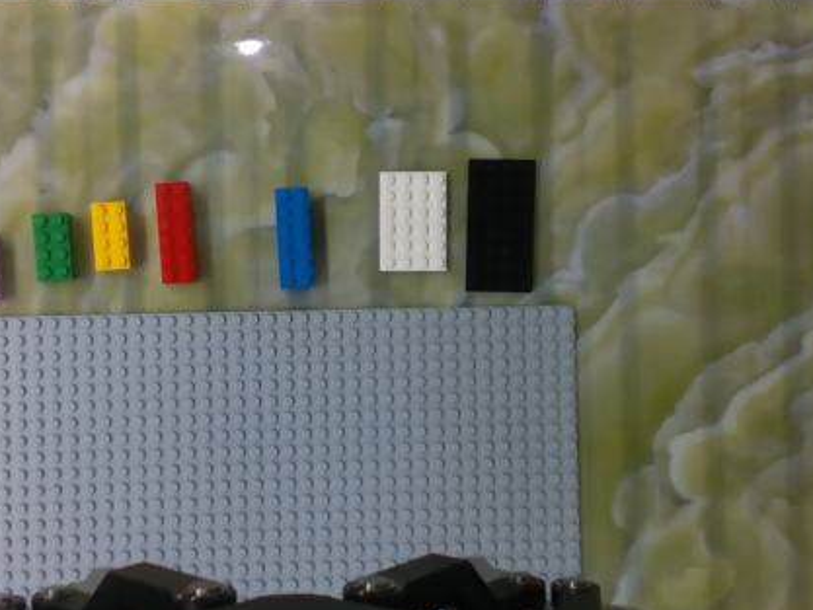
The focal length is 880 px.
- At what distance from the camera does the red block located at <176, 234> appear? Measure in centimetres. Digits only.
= 41.3
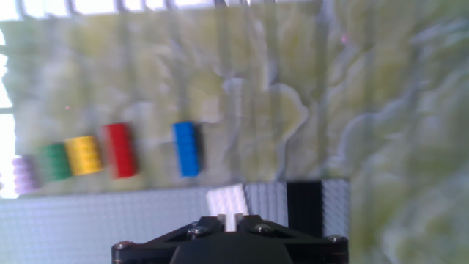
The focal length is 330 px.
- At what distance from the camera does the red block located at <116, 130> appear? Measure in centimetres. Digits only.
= 32.6
